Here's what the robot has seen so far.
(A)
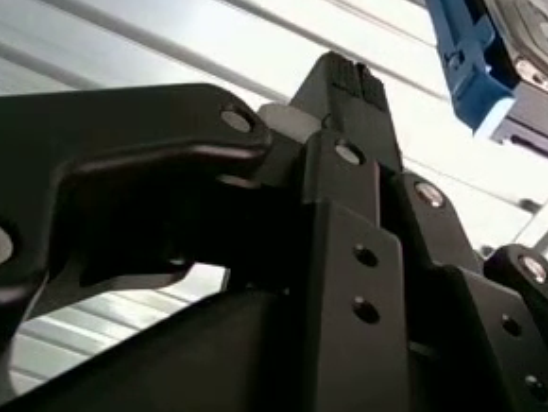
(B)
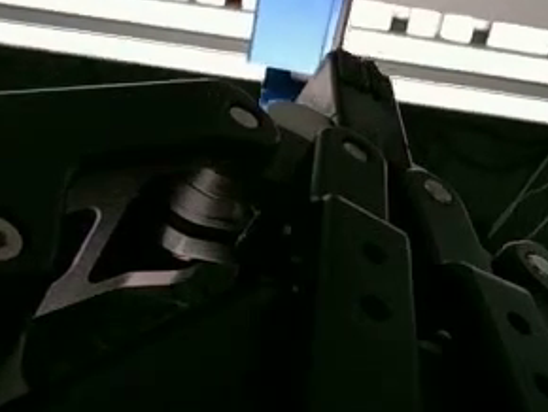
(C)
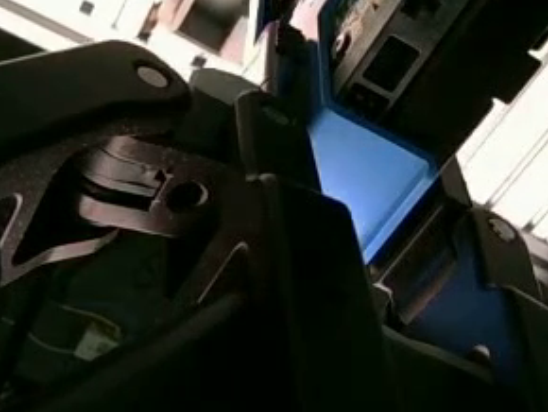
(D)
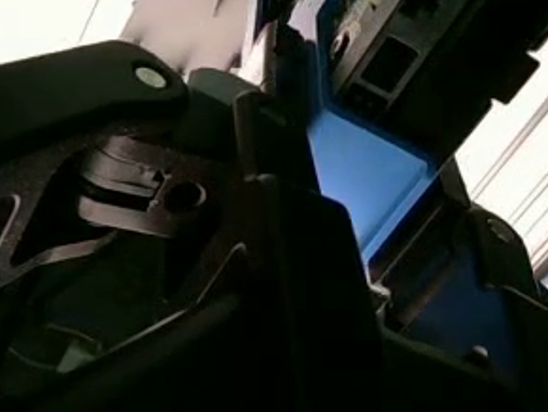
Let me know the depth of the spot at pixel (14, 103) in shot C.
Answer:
9.0 cm
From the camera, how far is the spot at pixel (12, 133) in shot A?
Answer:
8.8 cm
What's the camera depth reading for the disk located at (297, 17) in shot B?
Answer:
18.6 cm
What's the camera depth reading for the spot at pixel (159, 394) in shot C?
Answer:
7.3 cm
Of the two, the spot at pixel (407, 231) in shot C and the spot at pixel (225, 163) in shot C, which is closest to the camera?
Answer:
The spot at pixel (225, 163) in shot C
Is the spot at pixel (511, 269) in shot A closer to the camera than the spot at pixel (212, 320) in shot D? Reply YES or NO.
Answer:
NO
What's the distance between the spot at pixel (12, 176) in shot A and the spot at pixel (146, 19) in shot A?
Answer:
29.8 cm
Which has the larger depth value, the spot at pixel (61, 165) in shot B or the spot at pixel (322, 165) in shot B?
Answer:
The spot at pixel (322, 165) in shot B
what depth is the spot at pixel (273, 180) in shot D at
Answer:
9.6 cm
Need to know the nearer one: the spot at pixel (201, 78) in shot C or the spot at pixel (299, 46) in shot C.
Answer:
The spot at pixel (201, 78) in shot C
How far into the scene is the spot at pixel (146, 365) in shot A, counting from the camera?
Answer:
7.5 cm
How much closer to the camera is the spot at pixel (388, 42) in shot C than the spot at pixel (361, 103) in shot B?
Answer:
2.2 cm
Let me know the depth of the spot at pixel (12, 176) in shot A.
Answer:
8.2 cm
